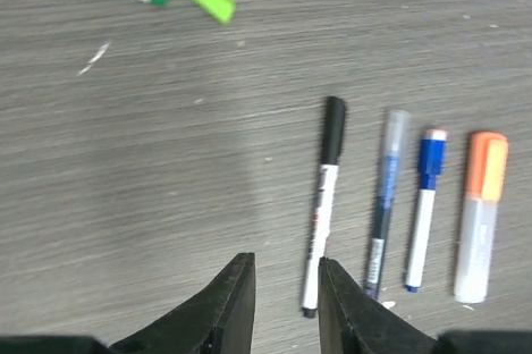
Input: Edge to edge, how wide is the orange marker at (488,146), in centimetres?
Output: It measures about 2.1 centimetres.
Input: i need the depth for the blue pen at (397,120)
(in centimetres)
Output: About 28.5 centimetres from the camera.
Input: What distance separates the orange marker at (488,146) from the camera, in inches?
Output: Roughly 11.5 inches.
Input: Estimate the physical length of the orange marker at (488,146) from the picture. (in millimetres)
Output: It's about 118 millimetres long.
